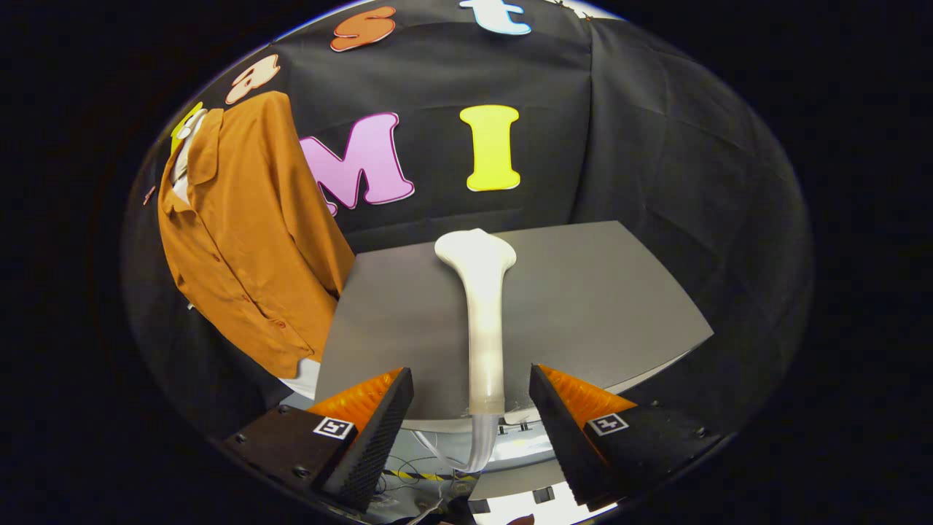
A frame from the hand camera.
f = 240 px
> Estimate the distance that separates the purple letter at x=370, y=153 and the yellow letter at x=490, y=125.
0.338 m.
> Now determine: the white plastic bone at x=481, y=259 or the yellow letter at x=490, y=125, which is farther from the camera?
The yellow letter.
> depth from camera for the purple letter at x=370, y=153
0.528 m.
